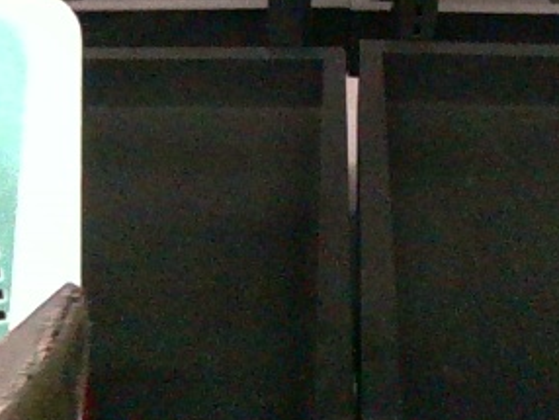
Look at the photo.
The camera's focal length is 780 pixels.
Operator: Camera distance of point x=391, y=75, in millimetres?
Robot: 882 mm
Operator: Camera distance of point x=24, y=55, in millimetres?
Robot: 275 mm
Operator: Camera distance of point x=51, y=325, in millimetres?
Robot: 89 mm
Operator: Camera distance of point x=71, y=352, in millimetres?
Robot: 95 mm
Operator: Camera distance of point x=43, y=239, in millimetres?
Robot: 218 mm
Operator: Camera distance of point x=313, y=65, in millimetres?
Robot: 868 mm
